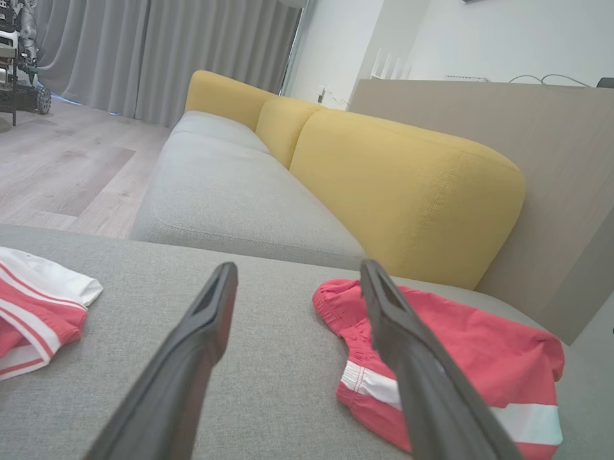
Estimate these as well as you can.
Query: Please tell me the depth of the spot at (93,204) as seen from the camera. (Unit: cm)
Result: about 120.2 cm
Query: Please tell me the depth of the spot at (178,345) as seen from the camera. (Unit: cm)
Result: about 7.0 cm
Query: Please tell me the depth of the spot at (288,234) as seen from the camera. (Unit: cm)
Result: about 71.2 cm
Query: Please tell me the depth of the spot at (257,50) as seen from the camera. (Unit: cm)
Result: about 303.6 cm
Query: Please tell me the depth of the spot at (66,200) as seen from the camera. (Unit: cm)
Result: about 115.7 cm
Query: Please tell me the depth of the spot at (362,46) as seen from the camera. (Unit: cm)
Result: about 175.0 cm
